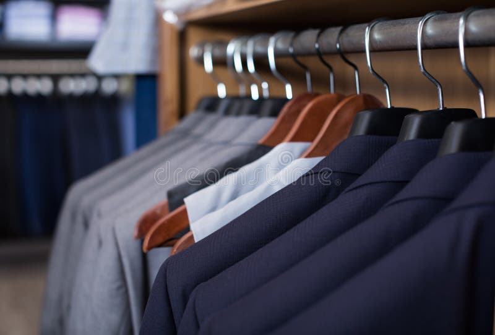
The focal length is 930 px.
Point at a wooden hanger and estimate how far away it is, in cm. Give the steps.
Position in the image: (286, 125)
Opposite edges: (145, 250), (332, 88)
Apparent size = √((332 − 145)² + (250 − 88)²) = 247 px
Real size ≈ 28.8 cm
Distance from the camera = focal length × real size ÷ apparent size = 930 × 28.8 ÷ 247 = 108.4 cm
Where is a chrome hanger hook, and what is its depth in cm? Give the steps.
Position in the image: (464, 56)
Opposite edges: (464, 10), (481, 118)
Apparent size = √((481 − 464)² + (118 − 10)²) = 109 px
Real size ≈ 10.1 cm
Distance from the camera = focal length × real size ÷ apparent size = 930 × 10.1 ÷ 109 = 86.2 cm
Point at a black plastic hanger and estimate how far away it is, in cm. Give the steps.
Position in the image: (430, 117)
Opposite edges: (429, 13), (430, 138)
Apparent size = √((430 − 429)² + (138 − 13)²) = 125 px
Real size ≈ 11.6 cm
Distance from the camera = focal length × real size ÷ apparent size = 930 × 11.6 ÷ 125 = 86.3 cm
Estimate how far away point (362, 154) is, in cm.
90.7
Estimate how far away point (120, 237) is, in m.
1.165
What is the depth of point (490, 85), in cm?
120.6
